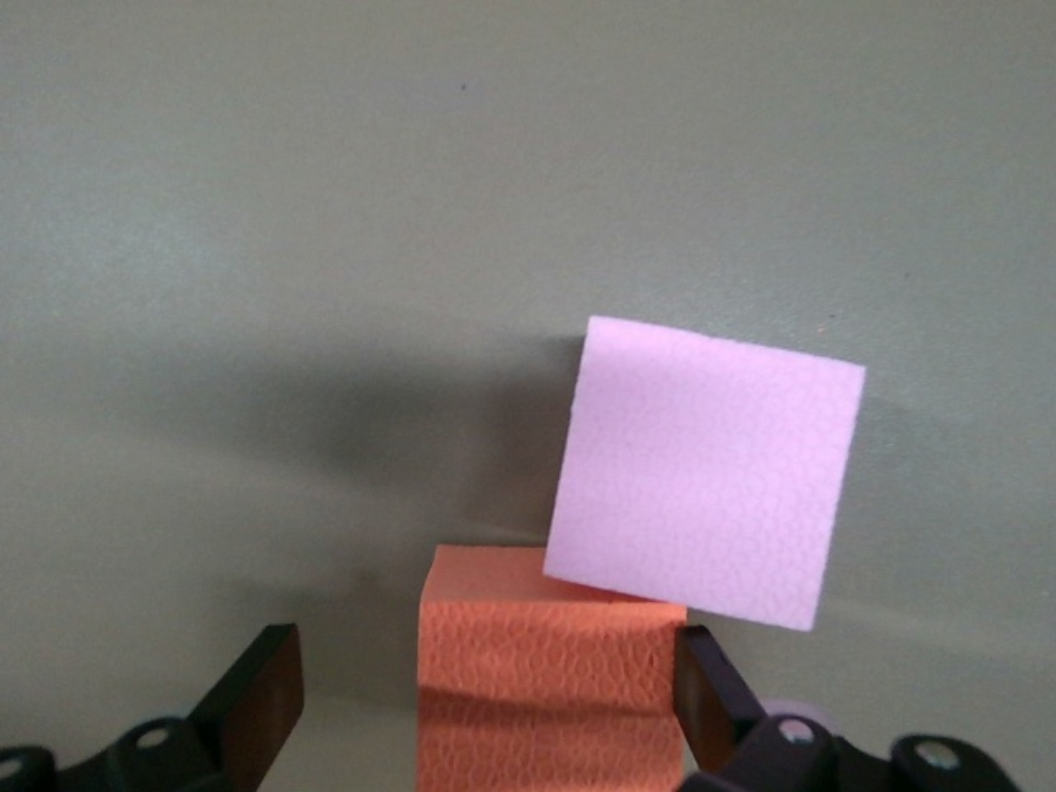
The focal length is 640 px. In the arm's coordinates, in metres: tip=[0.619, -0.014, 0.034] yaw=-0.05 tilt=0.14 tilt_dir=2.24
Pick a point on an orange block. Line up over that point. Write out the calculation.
Orange block: at (545, 675)
Where the gripper would land: (489, 630)
Offset right in the picture ≈ 0.015 m
Offset up in the picture ≈ -0.002 m
Picture right, in the arm's axes = (cos(yaw), sin(yaw)) = (cos(-0.05), sin(-0.05)) = (0.999, -0.050)
Picture up, in the arm's axes = (-sin(yaw), cos(yaw)) = (0.050, 0.999)
Move = offset right · picture right + offset up · picture up = 0.015 · (0.999, -0.050) + (-0.002) · (0.050, 0.999) = (0.015, -0.003) m
New position = tip + move = (0.619, -0.014) + (0.015, -0.003) = (0.634, -0.017) m
Length of the move = √(0.015² + (-0.003)²) = 0.015 m
Lined up before moving (within 0.02 m)? 0.015 < 0.02, so yes
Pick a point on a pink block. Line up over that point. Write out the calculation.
Pink block: at (710, 444)
Where the gripper would land: (489, 630)
Offset right in the picture ≈ 0.052 m
Offset up in the picture ≈ 0.050 m
Picture right, in the arm's axes = (cos(yaw), sin(yaw)) = (cos(-0.05), sin(-0.05)) = (0.999, -0.050)
Picture up, in the arm's axes = (-sin(yaw), cos(yaw)) = (0.050, 0.999)
Move = offset right · picture right + offset up · picture up = 0.052 · (0.999, -0.050) + 0.050 · (0.050, 0.999) = (0.054, 0.047) m
New position = tip + move = (0.619, -0.014) + (0.054, 0.047) = (0.673, 0.033) m
Length of the move = √(0.054² + 0.047²) = 0.072 m
Lined up before moving (within 0.02 m)? 0.072 ≥ 0.02, so no
